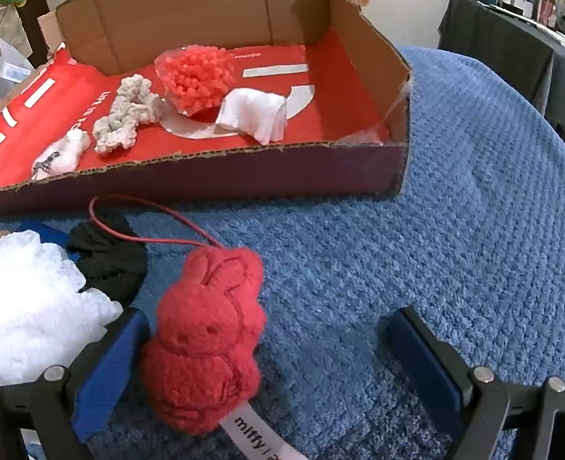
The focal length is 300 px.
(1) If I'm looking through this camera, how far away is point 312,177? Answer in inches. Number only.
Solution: 5.4
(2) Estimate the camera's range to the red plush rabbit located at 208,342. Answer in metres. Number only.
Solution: 0.088
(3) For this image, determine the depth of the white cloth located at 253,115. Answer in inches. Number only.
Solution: 6.9
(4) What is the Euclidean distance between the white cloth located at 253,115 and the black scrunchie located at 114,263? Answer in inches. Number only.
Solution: 4.6
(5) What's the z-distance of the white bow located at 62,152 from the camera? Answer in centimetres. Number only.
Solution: 18.6
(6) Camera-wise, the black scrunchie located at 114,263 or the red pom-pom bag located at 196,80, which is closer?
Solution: black scrunchie
